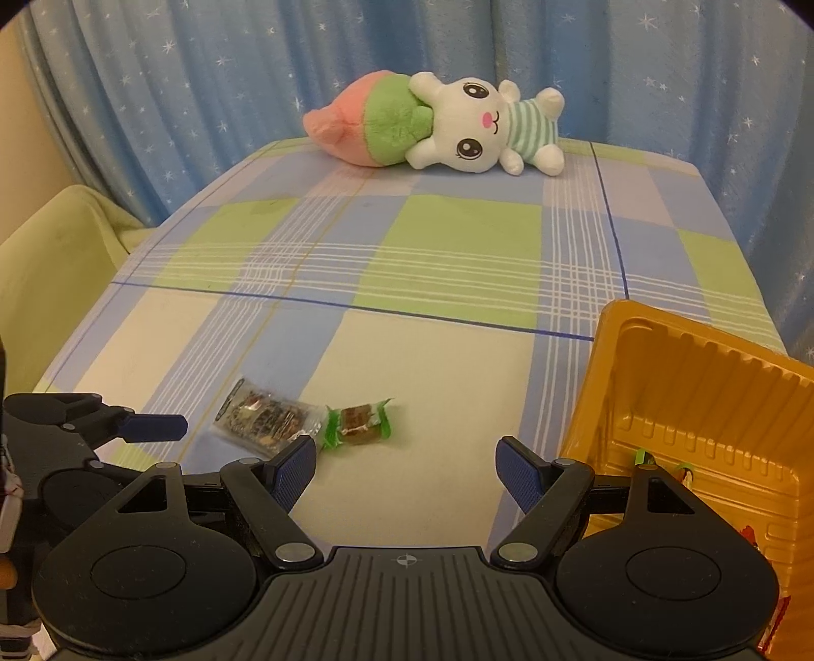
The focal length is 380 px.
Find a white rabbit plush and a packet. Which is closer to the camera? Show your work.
White rabbit plush: pixel (482, 125), depth ≈ 36.7 cm
Packet: pixel (366, 423), depth ≈ 22.1 cm
Compare the depths: 22.1 < 36.7
Closer to the camera: packet
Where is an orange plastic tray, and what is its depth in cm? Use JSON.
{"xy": [679, 389], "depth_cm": 17.6}
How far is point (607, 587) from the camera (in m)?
0.044
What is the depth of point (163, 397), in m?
0.281
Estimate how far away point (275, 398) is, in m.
0.236
